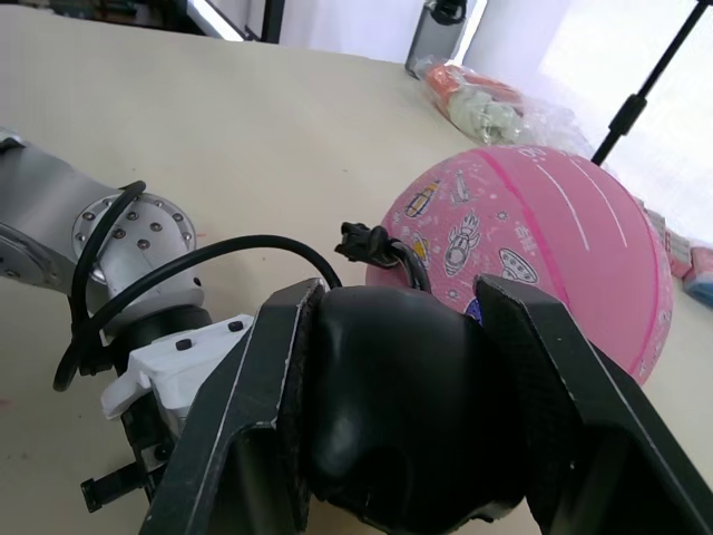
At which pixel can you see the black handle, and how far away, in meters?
[390,401], 0.068 meters

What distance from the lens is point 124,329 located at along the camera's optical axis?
0.20 metres

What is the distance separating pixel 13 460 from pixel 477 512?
0.784ft

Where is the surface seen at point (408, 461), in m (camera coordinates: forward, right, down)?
(0.064, 0.007, 0.030)

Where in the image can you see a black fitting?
[363,242]

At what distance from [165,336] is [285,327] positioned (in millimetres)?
145

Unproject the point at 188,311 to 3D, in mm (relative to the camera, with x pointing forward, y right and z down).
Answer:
(210, -83, 23)

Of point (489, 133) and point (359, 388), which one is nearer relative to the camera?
point (359, 388)

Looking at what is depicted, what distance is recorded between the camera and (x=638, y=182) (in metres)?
0.78

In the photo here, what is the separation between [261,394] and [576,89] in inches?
39.26

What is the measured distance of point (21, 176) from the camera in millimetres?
201

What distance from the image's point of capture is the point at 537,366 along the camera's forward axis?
66 millimetres

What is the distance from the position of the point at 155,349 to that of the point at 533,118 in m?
0.68

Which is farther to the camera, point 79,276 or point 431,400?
point 79,276

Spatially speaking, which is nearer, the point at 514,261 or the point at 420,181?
the point at 514,261

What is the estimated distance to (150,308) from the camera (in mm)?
198

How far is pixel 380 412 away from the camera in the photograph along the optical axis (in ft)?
0.22

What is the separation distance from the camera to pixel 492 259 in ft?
0.70

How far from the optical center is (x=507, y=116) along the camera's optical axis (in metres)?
0.69
